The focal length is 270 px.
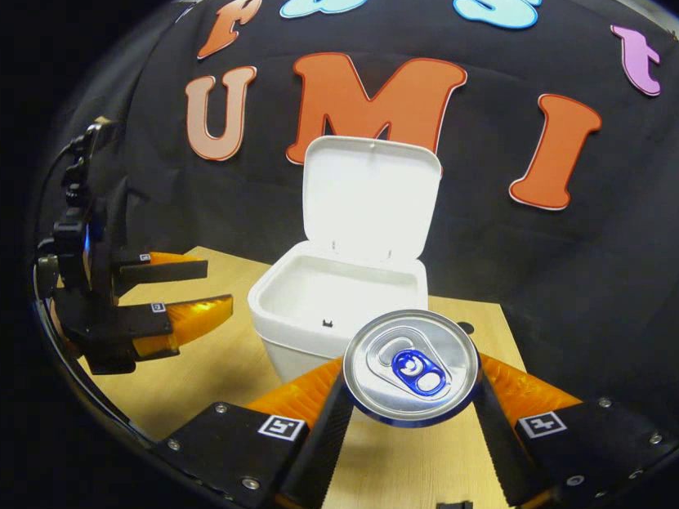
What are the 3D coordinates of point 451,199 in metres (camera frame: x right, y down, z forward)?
(0.223, -0.128, 0.486)

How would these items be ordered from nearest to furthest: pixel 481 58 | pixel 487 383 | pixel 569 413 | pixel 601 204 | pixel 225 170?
pixel 569 413 → pixel 487 383 → pixel 481 58 → pixel 601 204 → pixel 225 170

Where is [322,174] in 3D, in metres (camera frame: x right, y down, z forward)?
(-0.028, -0.122, 0.343)

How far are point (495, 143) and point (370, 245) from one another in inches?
12.61

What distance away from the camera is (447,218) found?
1.695ft

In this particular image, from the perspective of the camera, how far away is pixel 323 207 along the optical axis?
0.370 meters

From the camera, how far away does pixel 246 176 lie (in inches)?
24.65

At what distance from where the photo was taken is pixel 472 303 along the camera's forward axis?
2.100 feet

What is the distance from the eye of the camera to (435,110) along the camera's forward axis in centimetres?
37.7

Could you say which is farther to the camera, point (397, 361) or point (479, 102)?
point (479, 102)

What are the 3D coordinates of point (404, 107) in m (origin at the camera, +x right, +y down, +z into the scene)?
(0.100, -0.300, 0.392)

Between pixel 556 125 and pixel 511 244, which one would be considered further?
pixel 511 244

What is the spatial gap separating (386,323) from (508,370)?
6.9 cm

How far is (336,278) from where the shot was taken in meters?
0.417

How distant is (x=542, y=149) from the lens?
34.3cm

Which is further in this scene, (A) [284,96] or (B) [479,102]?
(A) [284,96]

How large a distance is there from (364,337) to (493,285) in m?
0.601

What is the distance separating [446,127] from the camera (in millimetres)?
395

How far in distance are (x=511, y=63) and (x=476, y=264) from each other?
1.709ft

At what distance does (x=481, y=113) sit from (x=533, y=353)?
0.745 m

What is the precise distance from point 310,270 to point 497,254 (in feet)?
1.387

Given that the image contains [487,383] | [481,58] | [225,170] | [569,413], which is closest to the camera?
[569,413]

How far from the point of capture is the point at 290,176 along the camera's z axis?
0.576 meters
